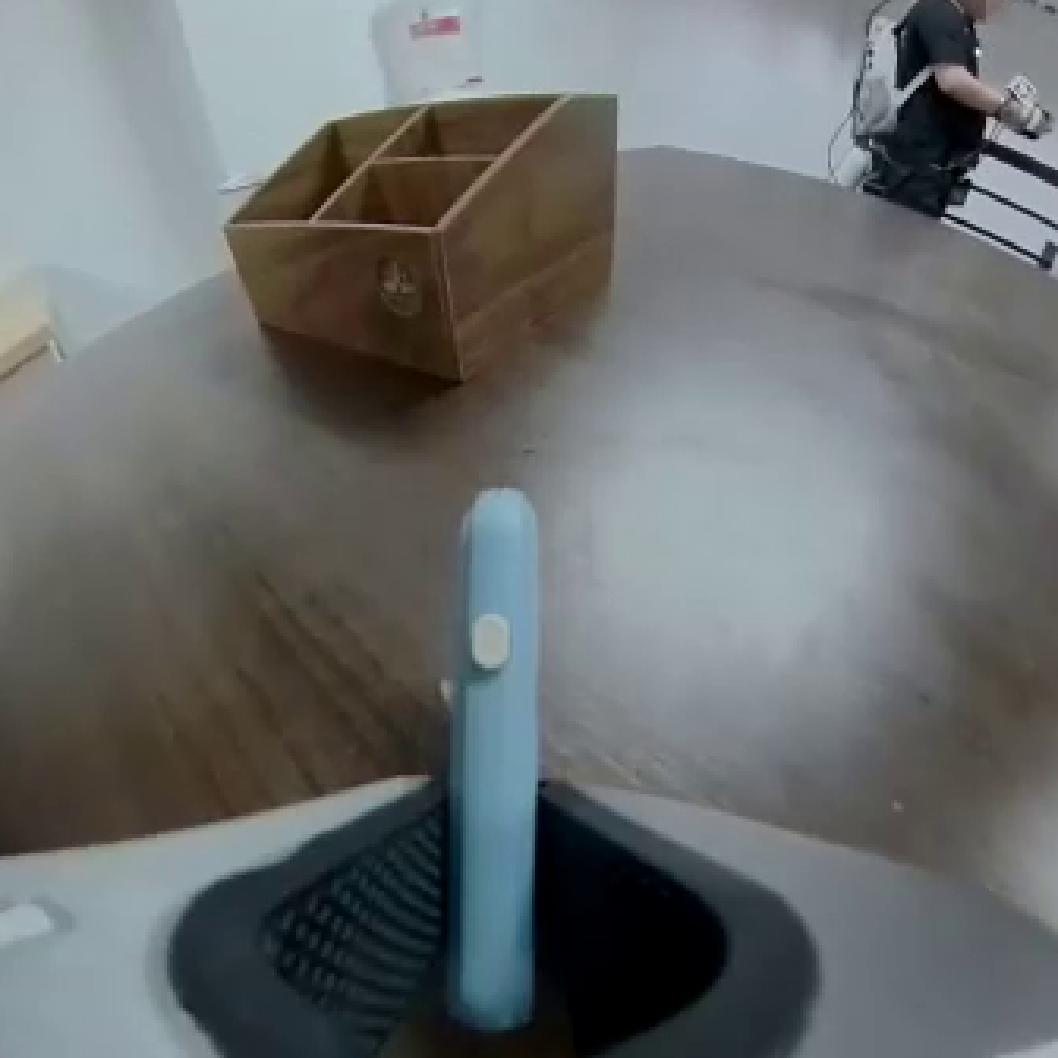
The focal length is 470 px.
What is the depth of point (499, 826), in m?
0.080
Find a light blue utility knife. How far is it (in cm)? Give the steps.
Pixel: (492, 703)
Edges: (448, 760), (540, 760)
Apparent size = 540 - 448 = 92 px
True size ≈ 1.7 cm
Distance from the camera = focal length × true size / apparent size = 470 × 1.7 / 92 = 8.7 cm
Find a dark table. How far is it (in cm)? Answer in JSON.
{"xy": [832, 546], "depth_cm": 15.1}
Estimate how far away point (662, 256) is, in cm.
32.6
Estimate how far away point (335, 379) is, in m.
0.239
